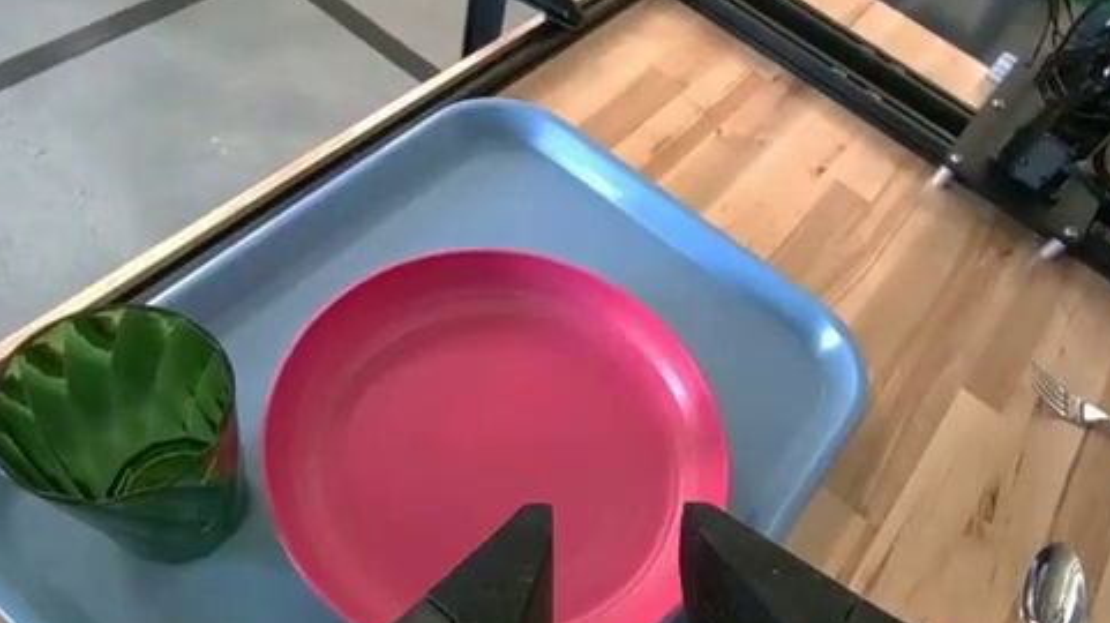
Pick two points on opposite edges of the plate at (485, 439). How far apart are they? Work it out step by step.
Physical span ≈ 24.9 cm
Edges: (269, 407), (728, 500)
Apparent span = √((728 − 269)² + (500 − 407)²) = 468 px
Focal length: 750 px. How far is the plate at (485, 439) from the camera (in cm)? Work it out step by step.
Distance from the camera = focal length × physical span ÷ apparent span = 750 × 24.9 ÷ 468 = 39.9 cm
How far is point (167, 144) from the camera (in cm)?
157.9
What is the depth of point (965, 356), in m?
0.55
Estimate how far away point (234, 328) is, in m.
0.44
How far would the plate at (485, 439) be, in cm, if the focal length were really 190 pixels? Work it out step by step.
Distance from the camera = focal length × physical span ÷ apparent span = 190 × 24.9 ÷ 468 = 10.1 cm
